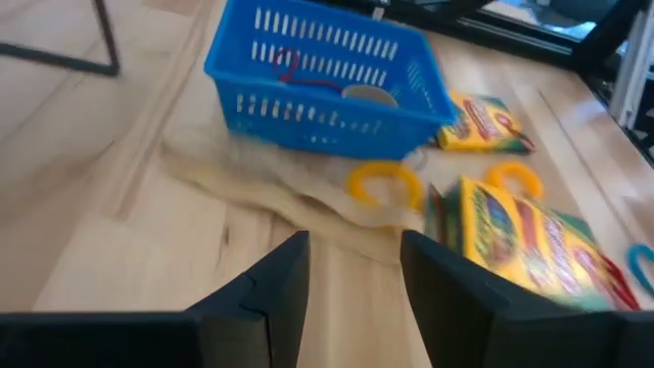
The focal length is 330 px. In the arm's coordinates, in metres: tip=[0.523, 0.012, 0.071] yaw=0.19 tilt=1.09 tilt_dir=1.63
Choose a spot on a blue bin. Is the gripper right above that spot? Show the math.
Blue bin: pixel (358, 50)
Where the gripper would land: (314, 323)
Error right in the picture: about 0.020 m
Error up in the picture: about 0.201 m
Picture right, in the arm's axes = (cos(yaw), sin(yaw)) = (cos(0.19), sin(0.19)) = (0.982, 0.189)
Picture up, in the arm's axes = (-sin(yaw), cos(yaw)) = (-0.189, 0.982)
Move = error right * picture right + error up * picture up = 0.020 * (0.982, 0.189) + 0.201 * (-0.189, 0.982) = (-0.018, 0.201) m
New position = tip + move = (0.523, 0.012) + (-0.018, 0.201) = (0.505, 0.213) m
Distance to move = sqrt((-0.018)^2 + 0.201^2) = 0.202 m
Lined up (within 0.02 m)? 0.202 >= 0.02, so no
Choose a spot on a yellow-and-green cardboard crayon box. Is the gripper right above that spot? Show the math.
Yellow-and-green cardboard crayon box: pixel (525, 240)
Where the gripper would land: (314, 323)
Error right in the picture: about 0.123 m
Error up in the picture: about 0.049 m
Picture right, in the arm's axes = (cos(yaw), sin(yaw)) = (cos(0.19), sin(0.19)) = (0.982, 0.189)
Picture up, in the arm's axes = (-sin(yaw), cos(yaw)) = (-0.189, 0.982)
Move = error right * picture right + error up * picture up = 0.123 * (0.982, 0.189) + 0.049 * (-0.189, 0.982) = (0.112, 0.071) m
New position = tip + move = (0.523, 0.012) + (0.112, 0.071) = (0.635, 0.083) m
Distance to move = sqrt(0.112^2 + 0.071^2) = 0.133 m
Lined up (within 0.02 m)? 0.133 >= 0.02, so no
